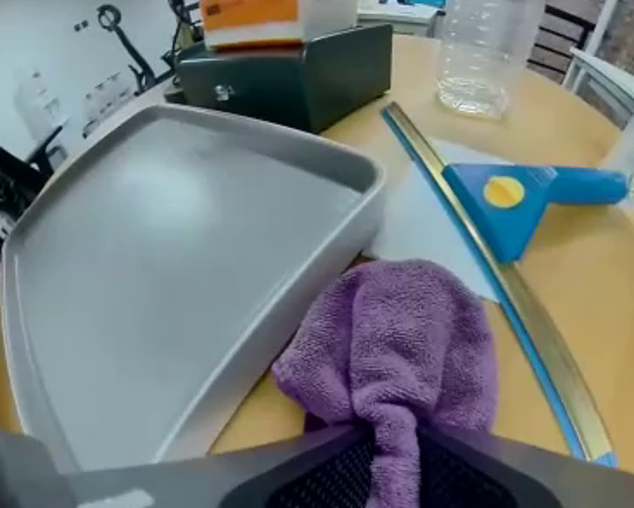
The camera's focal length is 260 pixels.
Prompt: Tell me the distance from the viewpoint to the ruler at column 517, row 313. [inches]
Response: 4.6

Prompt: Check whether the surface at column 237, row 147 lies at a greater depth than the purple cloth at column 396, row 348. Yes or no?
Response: yes

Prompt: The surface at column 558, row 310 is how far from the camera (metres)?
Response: 0.112

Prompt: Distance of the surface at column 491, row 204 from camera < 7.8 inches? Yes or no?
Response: yes

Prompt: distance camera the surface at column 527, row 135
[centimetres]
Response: 24.4

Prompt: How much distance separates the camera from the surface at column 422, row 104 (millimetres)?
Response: 301

